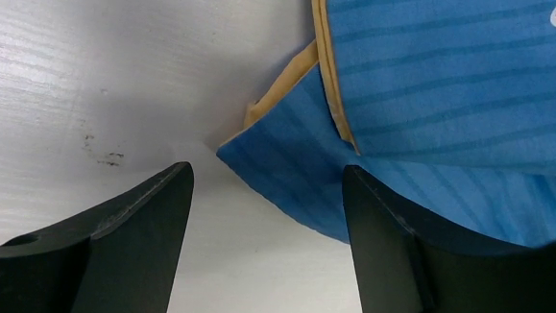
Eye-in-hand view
The left/right displacement of the cloth seen at x=450, y=75 relative to the tool tip is 76mm right.
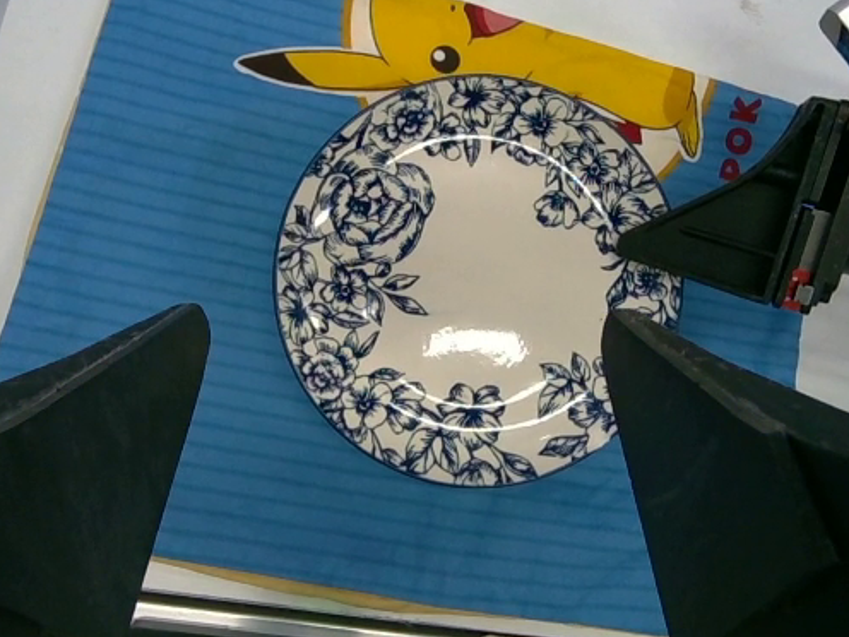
The left/right displacement of the blue cartoon placemat seen at x=190, y=146 relative to the tool tip is 137mm left.
